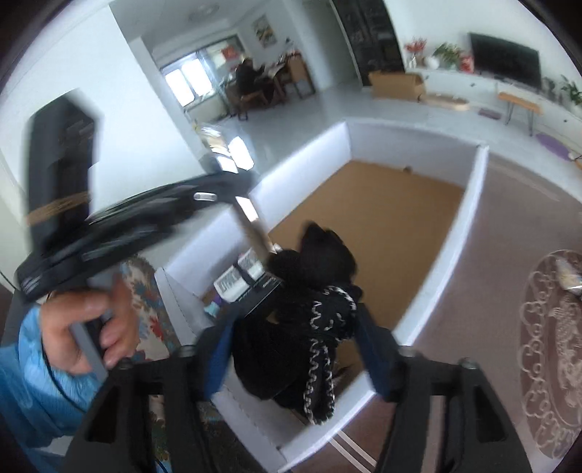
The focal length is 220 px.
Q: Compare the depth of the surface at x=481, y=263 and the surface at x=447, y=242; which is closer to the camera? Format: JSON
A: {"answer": "surface at x=447, y=242"}
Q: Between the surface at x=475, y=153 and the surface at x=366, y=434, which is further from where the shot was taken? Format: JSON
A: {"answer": "surface at x=475, y=153"}
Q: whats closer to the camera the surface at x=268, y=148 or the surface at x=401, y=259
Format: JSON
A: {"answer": "surface at x=401, y=259"}
